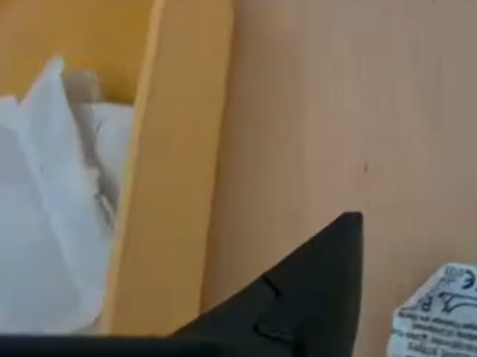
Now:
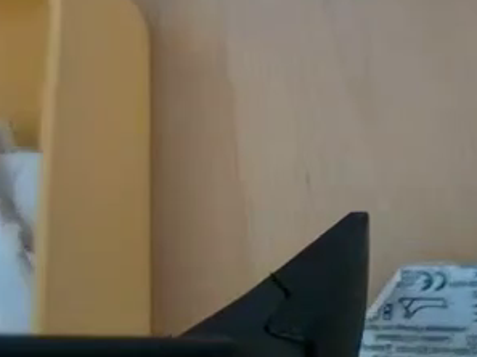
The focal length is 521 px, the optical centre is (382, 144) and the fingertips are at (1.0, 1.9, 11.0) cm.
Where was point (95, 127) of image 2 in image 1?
[181, 92]
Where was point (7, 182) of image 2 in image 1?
[91, 130]
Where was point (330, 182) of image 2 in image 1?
[386, 174]
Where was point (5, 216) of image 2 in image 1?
[87, 161]
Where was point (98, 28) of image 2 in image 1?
out of view
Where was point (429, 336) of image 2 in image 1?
[465, 333]
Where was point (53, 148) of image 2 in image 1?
[146, 107]
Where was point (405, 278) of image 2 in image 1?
[449, 274]
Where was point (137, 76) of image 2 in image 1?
[220, 48]
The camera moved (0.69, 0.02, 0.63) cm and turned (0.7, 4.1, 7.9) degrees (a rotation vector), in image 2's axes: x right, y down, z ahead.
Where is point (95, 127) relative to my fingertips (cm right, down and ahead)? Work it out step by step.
Match in image 1: (181, 92)
Lens distortion: small
Corrected for the turn = (181, 92) rotated by (-0.7, -4.1, -7.9) degrees = (132, 128)
Parallax in x = 132 - 95 = 37 px
Pixels from centre = 132 - 382 = -250 px
Depth = (focal length · move right - pixels from centre · move ahead) / parallax = (521 · 0.69 - (-250) · 0.63) / 37 = (359.49 - (-157.5)) / 37 = 516.99 / 37 = 14.0 cm
Right of the camera = (x - centre x) · depth / focal length = (95 - 382) · 14.0 / 521 = -7.7 cm
Down from the camera = (y - centre y) · depth / focal length = (127 - 144) · 14.0 / 521 = -0.5 cm
Offset = (right, down, depth) - fingertips = (-7.7, -0.5, 14.0) - (1.0, 1.9, 11.0) = (-8.7, -2.4, 3.0) cm
Is that point where the fingertips would close? no
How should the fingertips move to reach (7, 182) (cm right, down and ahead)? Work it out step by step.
Match in image 1: (91, 130)
Lens distortion: small
Corrected for the turn = (91, 130) rotated by (-0.7, -4.1, -7.9) degrees = (41, 180)
Parallax in x = 41 - 7 = 34 px
Pixels from centre = 41 - 382 = -341 px
Depth = (focal length · move right - pixels from centre · move ahead) / parallax = (521 · 0.69 - (-341) · 0.63) / 34 = (359.49 - (-214.83)) / 34 = 574.32 / 34 = 16.9 cm
Right of the camera = (x - centre x) · depth / focal length = (7 - 382) · 16.9 / 521 = -12.2 cm
Down from the camera = (y - centre y) · depth / focal length = (182 - 144) · 16.9 / 521 = 1.2 cm
Offset = (right, down, depth) - fingertips = (-12.2, 1.2, 16.9) - (1.0, 1.9, 11.0) = (-13.2, -0.7, 5.9) cm
Is that point where the fingertips would close? no
